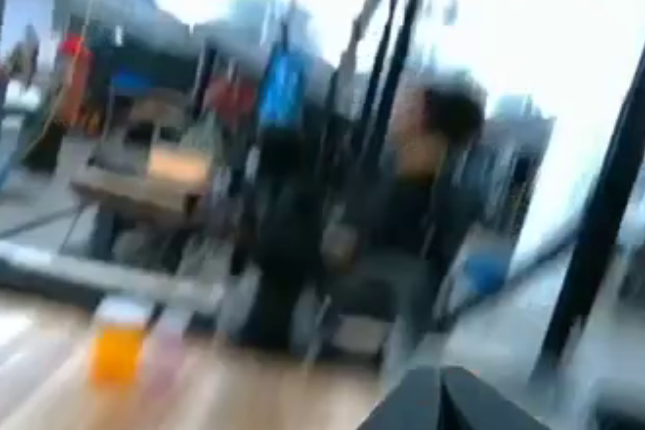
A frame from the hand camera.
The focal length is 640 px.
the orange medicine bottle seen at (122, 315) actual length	8.5 centimeters
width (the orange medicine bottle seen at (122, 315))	4.3 centimeters
